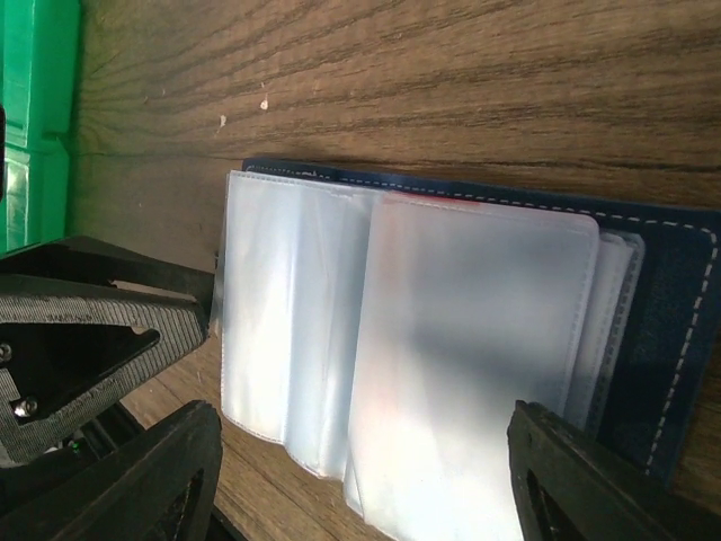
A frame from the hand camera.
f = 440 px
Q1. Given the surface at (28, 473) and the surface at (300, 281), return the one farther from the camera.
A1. The surface at (28, 473)

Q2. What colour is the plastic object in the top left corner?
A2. Bright green

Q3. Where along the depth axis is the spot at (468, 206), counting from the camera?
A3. Roughly 4.0 inches

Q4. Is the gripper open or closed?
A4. The gripper is open.

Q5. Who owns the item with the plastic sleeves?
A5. The photo doesn't show who owns it.

